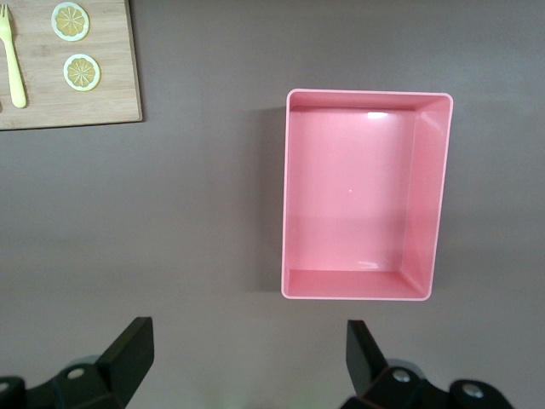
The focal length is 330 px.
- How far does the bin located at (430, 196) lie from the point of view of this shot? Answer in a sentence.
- Its depth is about 20.6 inches.
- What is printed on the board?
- It has citrus slice designs on it.
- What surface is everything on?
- A plain grey surface
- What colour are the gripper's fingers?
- The gripper's fingers are black.
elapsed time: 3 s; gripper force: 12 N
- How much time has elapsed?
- 3 seconds
